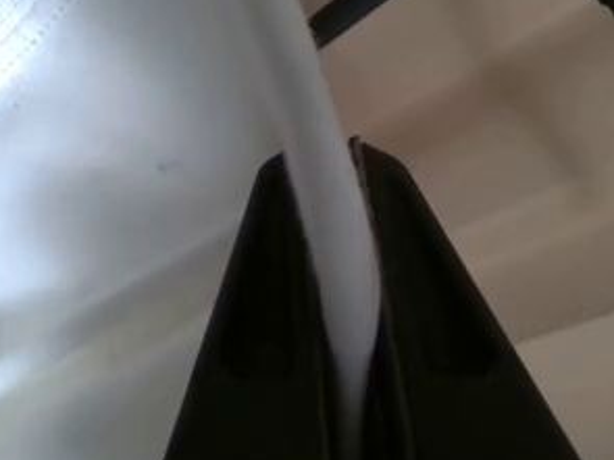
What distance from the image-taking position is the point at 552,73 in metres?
0.56

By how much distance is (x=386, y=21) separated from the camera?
610mm

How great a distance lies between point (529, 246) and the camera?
0.65 metres

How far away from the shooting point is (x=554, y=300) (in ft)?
2.16

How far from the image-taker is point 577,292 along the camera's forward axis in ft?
2.12

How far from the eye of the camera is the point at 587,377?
67.8 centimetres

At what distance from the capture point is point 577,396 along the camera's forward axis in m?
0.69

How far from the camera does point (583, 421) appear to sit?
27.71 inches

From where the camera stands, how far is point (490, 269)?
67.8cm

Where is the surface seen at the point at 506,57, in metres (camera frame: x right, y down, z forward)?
(0.171, -0.148, 0.575)
